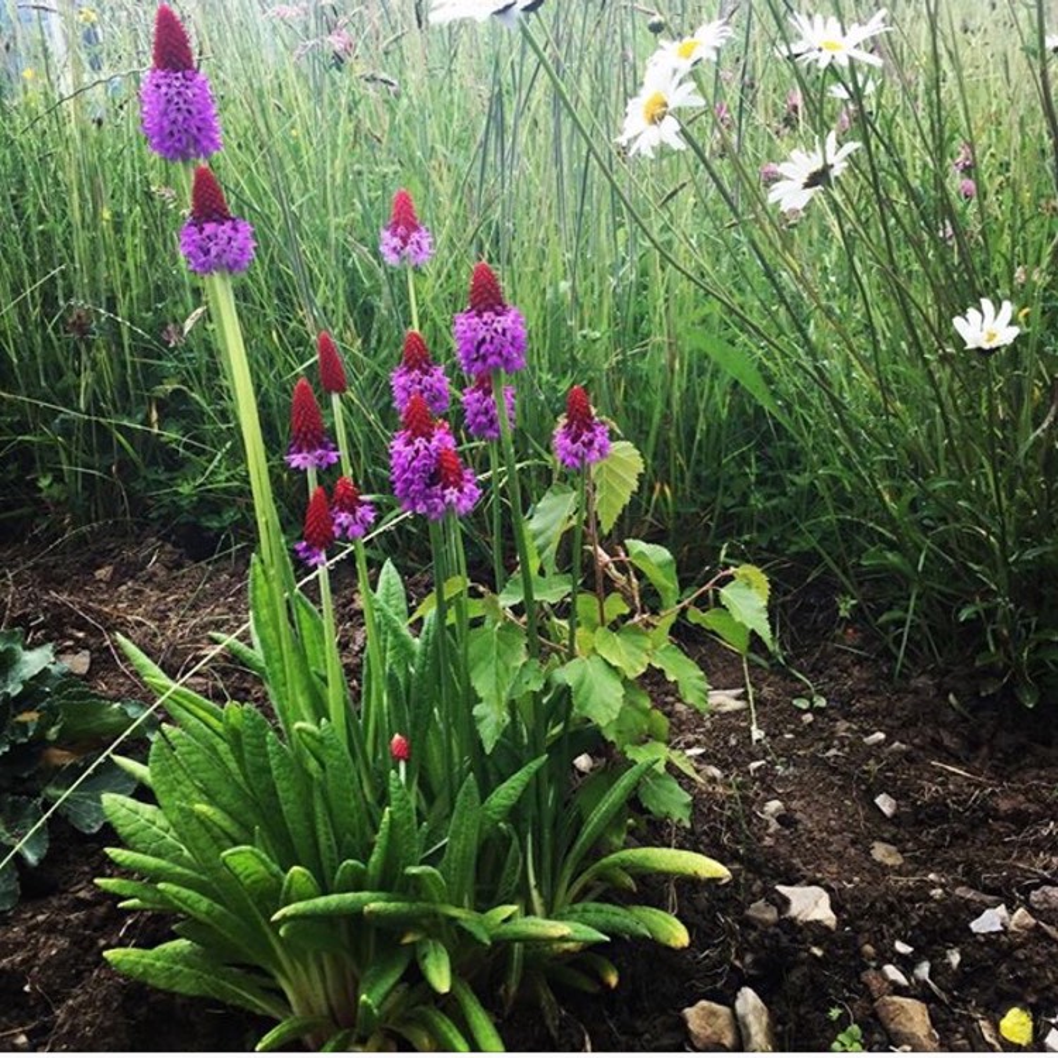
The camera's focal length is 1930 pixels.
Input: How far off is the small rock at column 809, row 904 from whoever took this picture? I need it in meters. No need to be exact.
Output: 1.22 meters
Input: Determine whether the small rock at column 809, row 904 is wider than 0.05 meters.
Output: no
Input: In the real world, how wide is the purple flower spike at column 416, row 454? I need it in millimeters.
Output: 34 millimeters
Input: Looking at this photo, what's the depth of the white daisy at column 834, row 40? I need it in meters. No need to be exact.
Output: 1.23 meters
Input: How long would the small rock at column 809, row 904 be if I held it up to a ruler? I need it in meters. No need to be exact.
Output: 0.04 meters
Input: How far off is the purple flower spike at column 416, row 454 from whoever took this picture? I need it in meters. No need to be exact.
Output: 1.03 meters
